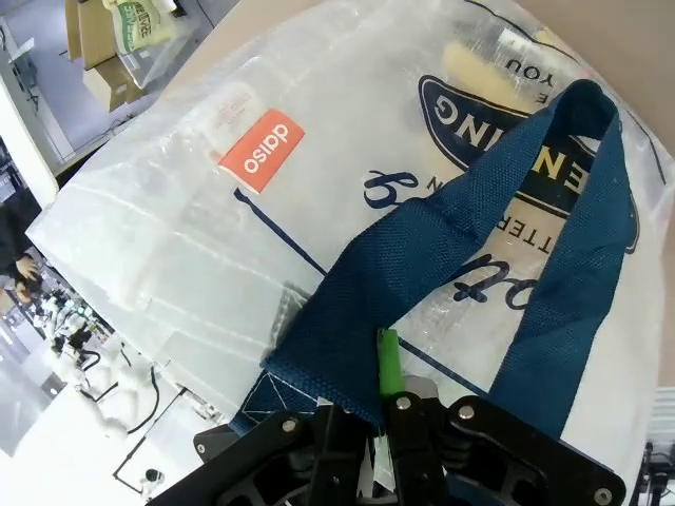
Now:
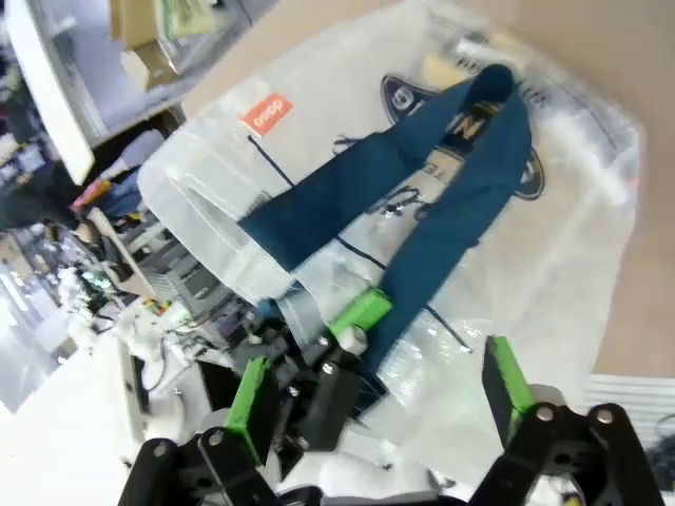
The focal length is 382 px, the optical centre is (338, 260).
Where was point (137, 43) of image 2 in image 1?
[97, 60]
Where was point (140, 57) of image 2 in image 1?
[101, 74]
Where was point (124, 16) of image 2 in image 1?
[81, 32]
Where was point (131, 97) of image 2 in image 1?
[96, 117]
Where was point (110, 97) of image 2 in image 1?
[75, 119]
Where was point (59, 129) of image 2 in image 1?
[22, 158]
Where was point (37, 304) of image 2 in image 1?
[22, 337]
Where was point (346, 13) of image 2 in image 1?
out of view
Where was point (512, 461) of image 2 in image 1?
on the gripper
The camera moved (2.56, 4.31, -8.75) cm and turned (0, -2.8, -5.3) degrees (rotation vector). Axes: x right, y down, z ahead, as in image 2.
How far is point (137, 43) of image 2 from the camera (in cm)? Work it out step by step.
Same point in image 1: (97, 60)
Lens distortion: too large to triangulate
Depth ~ 160.4 cm
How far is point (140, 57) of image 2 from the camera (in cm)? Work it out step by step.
Same point in image 1: (101, 74)
Lens distortion: too large to triangulate
Depth ~ 175.0 cm
